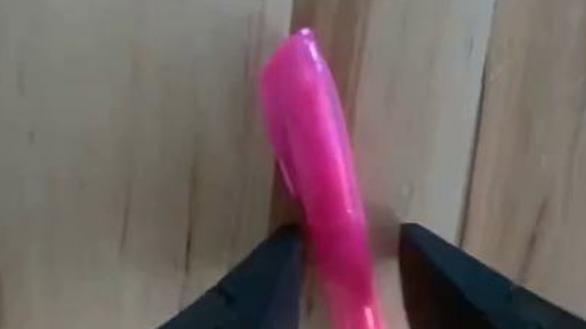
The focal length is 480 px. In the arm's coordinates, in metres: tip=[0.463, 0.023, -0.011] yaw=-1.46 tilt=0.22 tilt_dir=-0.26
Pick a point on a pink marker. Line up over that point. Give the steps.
Pink marker: at (322, 204)
Going straight down, the gripper lands at: (354, 242)
Gap right in the picture ≈ -0.010 m
Gap up in the picture ≈ 0.013 m
Picture right, in the arm's axes = (cos(yaw), sin(yaw)) = (cos(-1.46), sin(-1.46)) = (0.111, -0.994)
Picture up, in the arm's axes = (-sin(yaw), cos(yaw)) = (0.994, 0.111)
Move = gap right × picture right + gap up × picture up = -0.010 × (0.111, -0.994) + 0.013 × (0.994, 0.111) = (0.012, 0.011) m
Target = tip + move = (0.463, 0.023) + (0.012, 0.011) = (0.475, 0.034) m
Length of the move = √(0.012² + 0.011²) = 0.016 m
Already lined up (within 0.02 m)? 0.016 < 0.02, so yes
